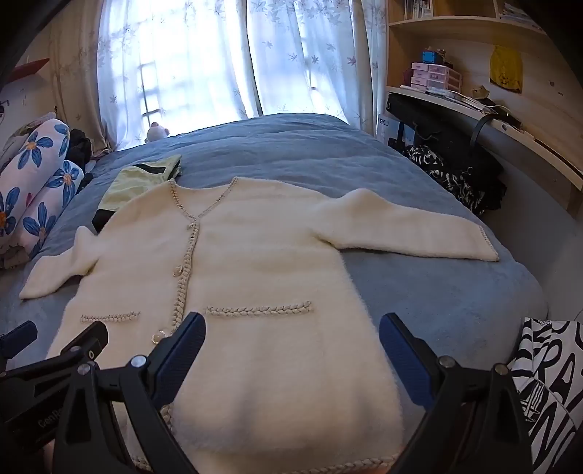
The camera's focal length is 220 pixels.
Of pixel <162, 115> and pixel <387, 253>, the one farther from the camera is pixel <162, 115>.
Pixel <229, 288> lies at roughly 315 mm from the camera.
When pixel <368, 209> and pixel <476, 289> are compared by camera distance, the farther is pixel <368, 209>.
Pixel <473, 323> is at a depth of 235 mm.
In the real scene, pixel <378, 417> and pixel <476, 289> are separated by 277 mm, point to point.
